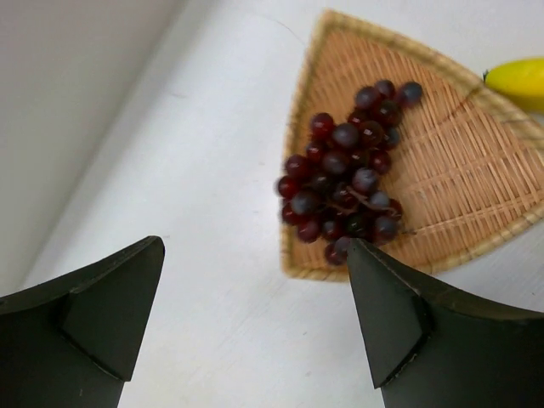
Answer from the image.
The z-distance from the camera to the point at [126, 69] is 40.4 cm.
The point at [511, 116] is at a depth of 24.2 cm.
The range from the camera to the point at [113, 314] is 10.4 cm.
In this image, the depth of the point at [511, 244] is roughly 26.8 cm.
